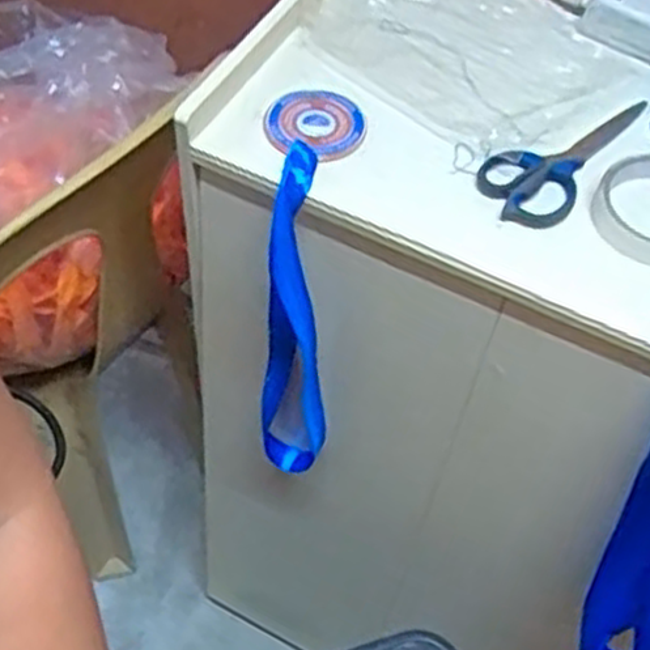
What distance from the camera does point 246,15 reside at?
1286mm

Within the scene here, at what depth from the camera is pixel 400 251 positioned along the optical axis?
2.221 ft

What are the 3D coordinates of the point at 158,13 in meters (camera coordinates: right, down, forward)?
(-0.233, -0.432, 1.341)

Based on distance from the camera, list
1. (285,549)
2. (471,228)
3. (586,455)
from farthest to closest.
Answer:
(285,549) > (586,455) > (471,228)

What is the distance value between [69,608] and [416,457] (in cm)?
54.8

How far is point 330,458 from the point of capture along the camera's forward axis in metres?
0.94

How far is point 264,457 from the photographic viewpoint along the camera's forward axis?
951mm

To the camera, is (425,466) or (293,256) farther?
(425,466)

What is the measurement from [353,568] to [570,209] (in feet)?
1.63

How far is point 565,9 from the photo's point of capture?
83.4cm

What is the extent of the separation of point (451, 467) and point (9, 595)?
569mm

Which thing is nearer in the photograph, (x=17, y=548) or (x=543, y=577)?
(x=17, y=548)

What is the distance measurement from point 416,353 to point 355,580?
349 millimetres

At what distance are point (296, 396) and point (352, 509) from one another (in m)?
0.17

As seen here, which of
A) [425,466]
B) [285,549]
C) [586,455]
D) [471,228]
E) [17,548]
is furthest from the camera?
[285,549]

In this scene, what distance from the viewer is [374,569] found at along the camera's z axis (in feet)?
3.28

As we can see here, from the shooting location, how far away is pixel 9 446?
0.36 m

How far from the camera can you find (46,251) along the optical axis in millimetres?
851

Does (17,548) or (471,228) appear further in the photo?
(471,228)

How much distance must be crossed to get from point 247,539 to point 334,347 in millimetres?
405

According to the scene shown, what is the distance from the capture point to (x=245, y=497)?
1.05m

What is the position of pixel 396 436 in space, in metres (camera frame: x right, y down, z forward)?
(0.066, 0.104, 0.883)

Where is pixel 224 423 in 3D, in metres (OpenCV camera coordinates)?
(-0.104, 0.102, 0.976)
